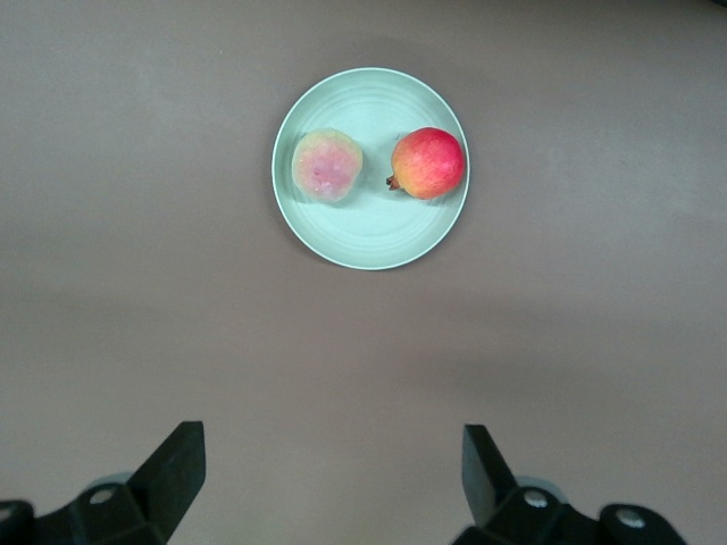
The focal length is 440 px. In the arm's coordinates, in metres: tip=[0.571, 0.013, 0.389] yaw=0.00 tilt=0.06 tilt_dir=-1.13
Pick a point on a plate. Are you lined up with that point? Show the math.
Plate: at (377, 229)
Spot straight below the gripper: (346, 269)
Error right in the picture ≈ 0.039 m
Error up in the picture ≈ 0.049 m
Picture right, in the arm's axes = (cos(yaw), sin(yaw)) = (cos(0.00), sin(0.00)) = (1.000, 0.000)
Picture up, in the arm's axes = (-sin(yaw), cos(yaw)) = (0.000, 1.000)
Move = error right × picture right + error up × picture up = 0.039 × (1.000, 0.000) + 0.049 × (0.000, 1.000) = (0.039, 0.049) m
New position = tip + move = (0.571, 0.013) + (0.039, 0.049) = (0.610, 0.062) m
Distance to move = √(0.039² + 0.049²) = 0.063 m
Lined up (within 0.02 m)? 0.063 ≥ 0.02, so no
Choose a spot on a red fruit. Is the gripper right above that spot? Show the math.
Red fruit: at (427, 158)
Spot straight below the gripper: (346, 269)
Error right in the picture ≈ 0.087 m
Error up in the picture ≈ 0.127 m
Picture right, in the arm's axes = (cos(yaw), sin(yaw)) = (cos(0.00), sin(0.00)) = (1.000, 0.000)
Picture up, in the arm's axes = (-sin(yaw), cos(yaw)) = (0.000, 1.000)
Move = error right × picture right + error up × picture up = 0.087 × (1.000, 0.000) + 0.127 × (0.000, 1.000) = (0.087, 0.127) m
New position = tip + move = (0.571, 0.013) + (0.087, 0.127) = (0.658, 0.140) m
Distance to move = √(0.087² + 0.127²) = 0.154 m
Lined up (within 0.02 m)? 0.154 ≥ 0.02, so no
